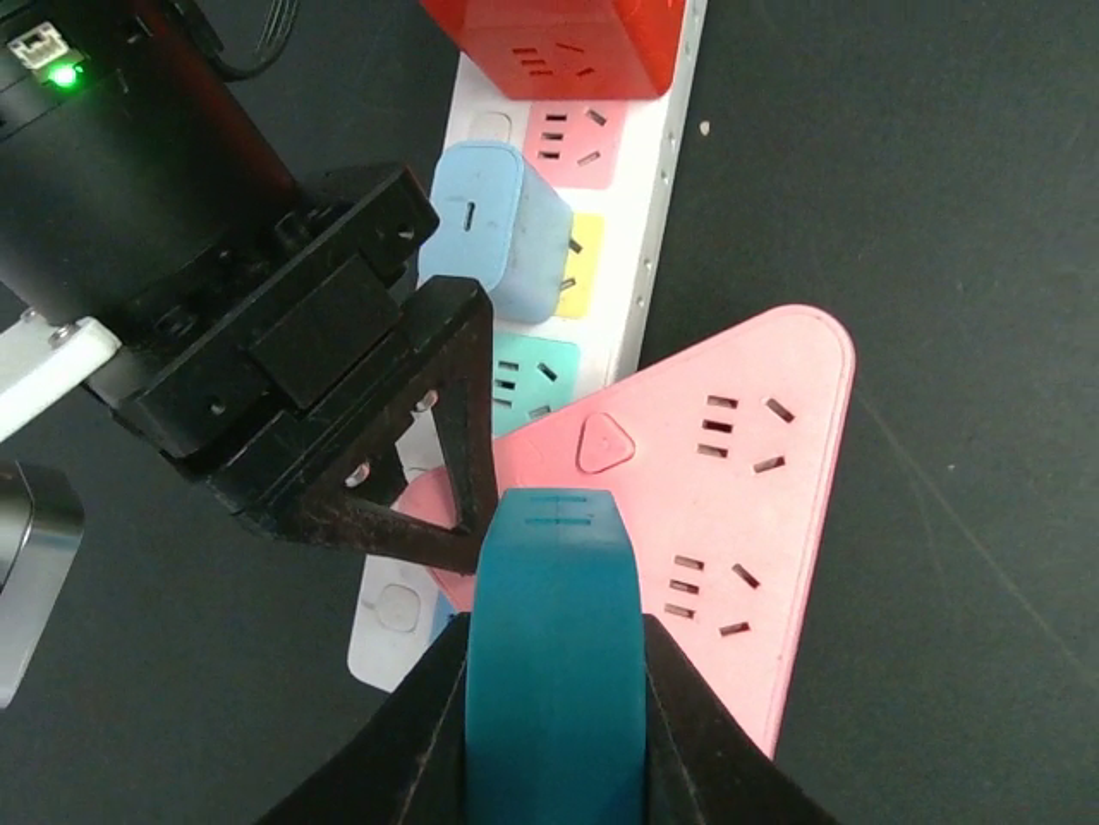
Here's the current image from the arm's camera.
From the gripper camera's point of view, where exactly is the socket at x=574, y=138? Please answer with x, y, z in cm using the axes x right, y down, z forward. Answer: [0.7, -9.1, 21.9]
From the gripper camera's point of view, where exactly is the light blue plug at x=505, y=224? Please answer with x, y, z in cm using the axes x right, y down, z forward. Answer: [-1.2, -5.2, 18.1]
